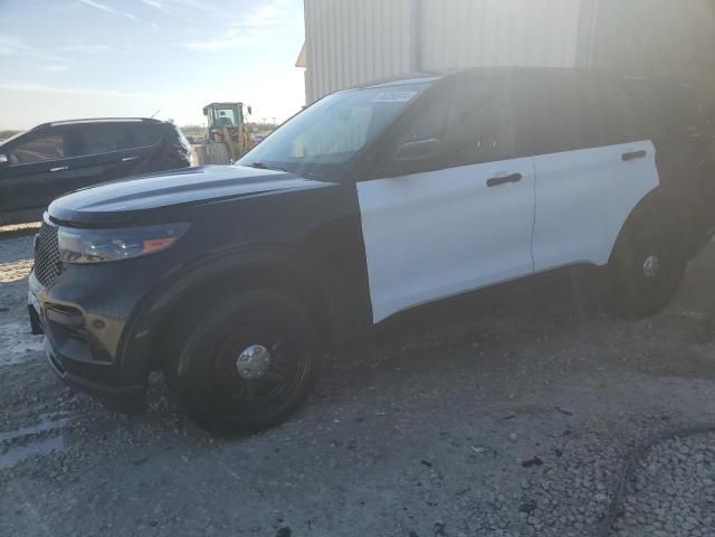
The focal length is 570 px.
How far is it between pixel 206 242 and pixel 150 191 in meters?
0.48

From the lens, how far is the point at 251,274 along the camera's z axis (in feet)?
8.78

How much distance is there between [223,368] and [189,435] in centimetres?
51

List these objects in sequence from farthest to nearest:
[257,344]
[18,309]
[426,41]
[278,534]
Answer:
[426,41]
[18,309]
[257,344]
[278,534]

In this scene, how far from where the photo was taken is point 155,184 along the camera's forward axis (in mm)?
2930

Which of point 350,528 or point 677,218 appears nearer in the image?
point 350,528

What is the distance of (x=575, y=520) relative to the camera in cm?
221

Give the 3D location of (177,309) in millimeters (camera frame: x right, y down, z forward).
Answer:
(-792, 179, 2516)

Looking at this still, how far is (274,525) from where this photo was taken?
7.34ft

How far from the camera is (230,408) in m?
2.72

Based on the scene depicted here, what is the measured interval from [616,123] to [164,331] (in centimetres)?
319

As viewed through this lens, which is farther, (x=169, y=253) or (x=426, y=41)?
(x=426, y=41)

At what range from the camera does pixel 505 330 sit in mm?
4168

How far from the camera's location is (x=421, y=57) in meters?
7.69

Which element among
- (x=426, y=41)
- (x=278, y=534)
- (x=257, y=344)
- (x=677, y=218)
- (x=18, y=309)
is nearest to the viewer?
(x=278, y=534)

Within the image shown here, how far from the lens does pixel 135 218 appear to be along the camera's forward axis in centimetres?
246

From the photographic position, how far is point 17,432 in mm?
2943

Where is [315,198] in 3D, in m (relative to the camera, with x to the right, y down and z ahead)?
(-0.20, -0.34, 2.78)

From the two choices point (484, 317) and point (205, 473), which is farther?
point (484, 317)

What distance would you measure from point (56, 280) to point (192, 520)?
124cm

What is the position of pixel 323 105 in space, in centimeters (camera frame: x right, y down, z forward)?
(-24, -113, 399)

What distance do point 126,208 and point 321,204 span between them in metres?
0.88

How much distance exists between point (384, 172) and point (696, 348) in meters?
2.51
